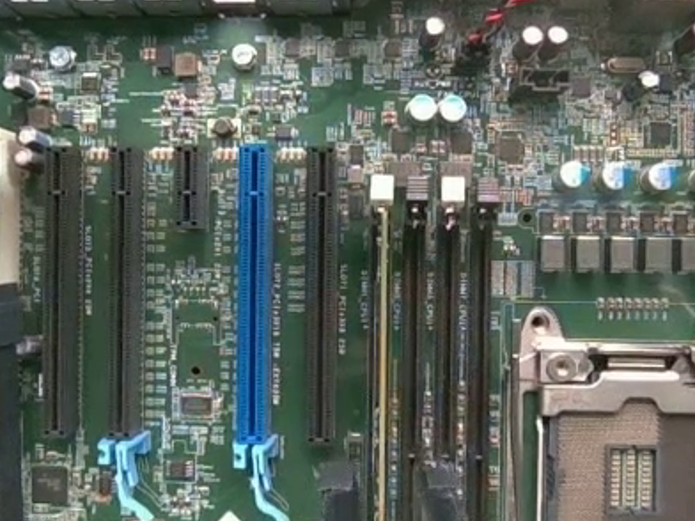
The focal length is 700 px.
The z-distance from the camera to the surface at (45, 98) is 221 millimeters.
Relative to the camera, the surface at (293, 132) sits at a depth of 219 millimeters.
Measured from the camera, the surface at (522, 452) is 215 millimeters away.
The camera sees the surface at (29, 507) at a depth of 224 millimeters.
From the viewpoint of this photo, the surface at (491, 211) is 203 millimeters away.
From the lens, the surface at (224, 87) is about 220 millimeters away.
